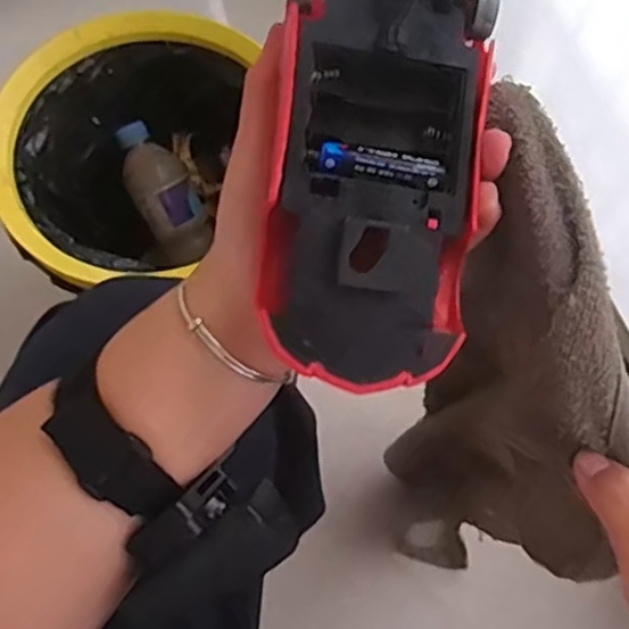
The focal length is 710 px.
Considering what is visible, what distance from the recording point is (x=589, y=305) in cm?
25.1

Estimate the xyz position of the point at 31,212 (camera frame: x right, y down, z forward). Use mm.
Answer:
(-239, -88, 633)

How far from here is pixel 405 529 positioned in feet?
2.31

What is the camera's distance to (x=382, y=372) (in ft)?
0.83

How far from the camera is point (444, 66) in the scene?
0.26 metres

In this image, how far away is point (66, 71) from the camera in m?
0.65

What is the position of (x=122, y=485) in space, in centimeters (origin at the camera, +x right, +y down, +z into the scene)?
(-7.4, 6.6, 29.3)

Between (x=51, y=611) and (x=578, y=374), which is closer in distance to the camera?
(x=578, y=374)

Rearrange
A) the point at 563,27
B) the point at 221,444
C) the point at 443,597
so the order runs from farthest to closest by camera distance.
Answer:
the point at 563,27, the point at 443,597, the point at 221,444

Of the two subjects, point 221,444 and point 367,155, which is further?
point 221,444

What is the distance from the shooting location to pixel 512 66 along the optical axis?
1282 mm

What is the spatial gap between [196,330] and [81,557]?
0.10 meters

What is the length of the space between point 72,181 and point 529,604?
0.65 metres

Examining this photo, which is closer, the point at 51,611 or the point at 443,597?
the point at 51,611

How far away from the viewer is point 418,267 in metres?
0.25

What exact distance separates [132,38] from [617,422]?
22.45 inches

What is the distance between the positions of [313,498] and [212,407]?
8.67 inches

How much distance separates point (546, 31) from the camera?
1198 millimetres

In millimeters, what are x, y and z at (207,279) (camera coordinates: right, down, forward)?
(-41, -14, 286)

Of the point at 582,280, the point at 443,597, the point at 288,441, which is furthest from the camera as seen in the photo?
the point at 443,597

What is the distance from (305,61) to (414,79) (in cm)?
4.2

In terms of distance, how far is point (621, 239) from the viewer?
1.29m

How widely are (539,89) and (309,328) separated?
118.7cm
